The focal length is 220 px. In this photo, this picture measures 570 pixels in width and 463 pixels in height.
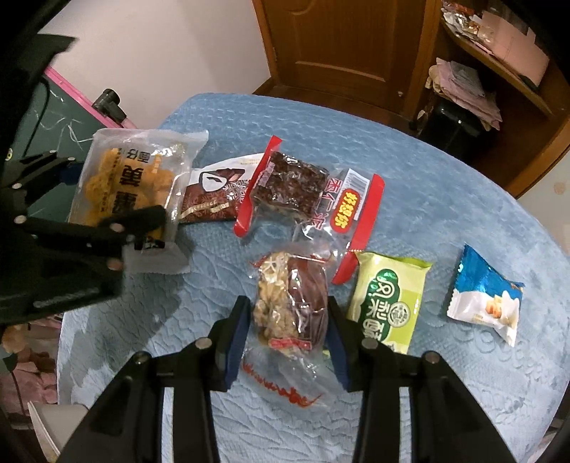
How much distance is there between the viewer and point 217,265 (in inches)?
5.39

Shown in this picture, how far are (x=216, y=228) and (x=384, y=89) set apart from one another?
4.199 ft

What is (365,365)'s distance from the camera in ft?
0.224

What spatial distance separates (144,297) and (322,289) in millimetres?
133

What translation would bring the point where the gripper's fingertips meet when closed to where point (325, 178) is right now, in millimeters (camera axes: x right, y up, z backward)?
(25, 79, -5)

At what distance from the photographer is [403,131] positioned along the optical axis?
3.140 feet

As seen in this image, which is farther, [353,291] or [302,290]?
[353,291]

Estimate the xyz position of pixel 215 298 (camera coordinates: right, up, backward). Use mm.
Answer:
(-45, -34, -131)

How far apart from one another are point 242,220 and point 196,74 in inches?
40.08

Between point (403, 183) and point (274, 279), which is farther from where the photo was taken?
point (403, 183)

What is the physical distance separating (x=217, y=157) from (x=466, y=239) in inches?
8.01

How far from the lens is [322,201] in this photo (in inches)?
5.22

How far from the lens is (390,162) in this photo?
0.142 meters

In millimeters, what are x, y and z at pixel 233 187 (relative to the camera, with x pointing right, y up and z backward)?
(-35, 39, -142)

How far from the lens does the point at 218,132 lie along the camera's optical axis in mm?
174

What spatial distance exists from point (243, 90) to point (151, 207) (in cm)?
126.3

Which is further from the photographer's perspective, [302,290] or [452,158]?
[452,158]

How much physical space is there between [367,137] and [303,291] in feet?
0.440

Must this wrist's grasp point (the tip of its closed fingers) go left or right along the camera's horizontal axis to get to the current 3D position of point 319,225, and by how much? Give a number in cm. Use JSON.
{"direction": "right", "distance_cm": 1.9}

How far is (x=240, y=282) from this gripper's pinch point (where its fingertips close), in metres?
0.032

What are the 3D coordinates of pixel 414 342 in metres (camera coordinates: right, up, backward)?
(0.078, -0.059, -0.105)

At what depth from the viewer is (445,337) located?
10.2cm

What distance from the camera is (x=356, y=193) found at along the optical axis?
0.438ft

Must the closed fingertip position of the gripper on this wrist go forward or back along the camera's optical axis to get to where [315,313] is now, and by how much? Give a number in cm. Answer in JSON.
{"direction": "back", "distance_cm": 3.5}

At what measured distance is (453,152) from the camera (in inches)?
24.45
